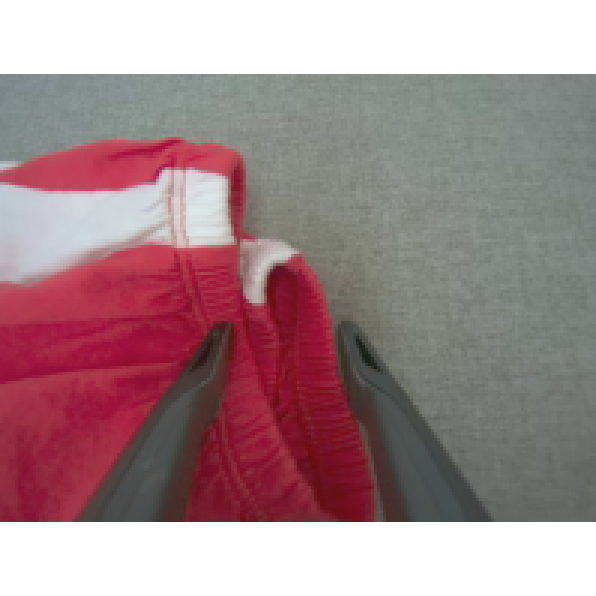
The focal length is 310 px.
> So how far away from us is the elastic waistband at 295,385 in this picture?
100 mm
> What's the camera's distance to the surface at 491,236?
105 mm
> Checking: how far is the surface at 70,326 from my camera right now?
102 mm
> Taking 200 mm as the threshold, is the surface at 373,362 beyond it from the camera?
no
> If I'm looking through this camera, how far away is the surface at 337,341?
103 mm
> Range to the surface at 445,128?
118 mm
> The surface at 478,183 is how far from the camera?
110 mm
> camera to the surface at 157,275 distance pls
102 mm
